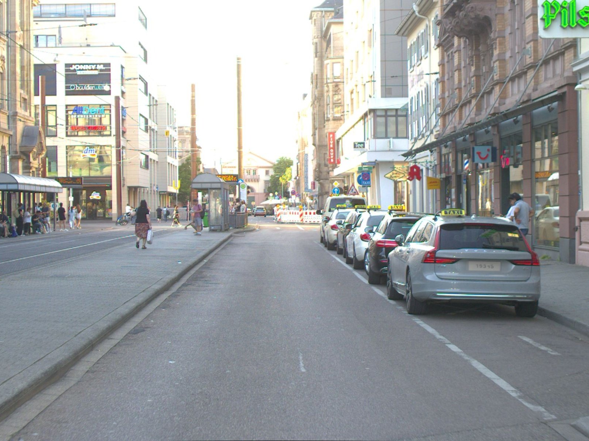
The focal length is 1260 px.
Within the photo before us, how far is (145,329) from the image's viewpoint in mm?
15794

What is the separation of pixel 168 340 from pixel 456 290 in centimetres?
484

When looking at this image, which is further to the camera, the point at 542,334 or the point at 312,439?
the point at 542,334

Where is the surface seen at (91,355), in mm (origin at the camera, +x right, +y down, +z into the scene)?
(-1994, 1322, 12388)

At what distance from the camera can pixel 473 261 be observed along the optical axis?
17.5 m

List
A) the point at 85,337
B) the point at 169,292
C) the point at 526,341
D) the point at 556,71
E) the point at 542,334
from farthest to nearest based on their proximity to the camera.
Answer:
1. the point at 556,71
2. the point at 169,292
3. the point at 542,334
4. the point at 526,341
5. the point at 85,337

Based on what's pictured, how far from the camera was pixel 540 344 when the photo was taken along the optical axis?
15.0 meters

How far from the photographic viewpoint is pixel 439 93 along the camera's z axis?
2173 inches

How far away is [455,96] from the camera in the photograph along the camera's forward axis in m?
50.7

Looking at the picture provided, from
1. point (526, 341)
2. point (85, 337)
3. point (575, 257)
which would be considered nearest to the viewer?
point (85, 337)

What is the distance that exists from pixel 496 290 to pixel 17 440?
10.3 m

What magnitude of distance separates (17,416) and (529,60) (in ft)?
96.5

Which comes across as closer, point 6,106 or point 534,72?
point 534,72

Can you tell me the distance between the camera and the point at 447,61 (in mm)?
53282

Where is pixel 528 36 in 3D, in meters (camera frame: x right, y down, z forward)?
(6.74, -5.28, 36.44)

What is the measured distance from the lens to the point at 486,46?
42.0 meters

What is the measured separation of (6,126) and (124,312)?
2468 inches

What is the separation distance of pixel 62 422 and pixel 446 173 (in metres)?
45.7

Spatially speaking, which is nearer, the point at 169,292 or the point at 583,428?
the point at 583,428

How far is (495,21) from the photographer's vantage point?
39.1m

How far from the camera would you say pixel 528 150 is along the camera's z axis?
35.4 meters

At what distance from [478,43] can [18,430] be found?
38.3 metres

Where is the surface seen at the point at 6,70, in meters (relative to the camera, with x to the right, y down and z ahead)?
(-17.96, -9.28, 78.22)
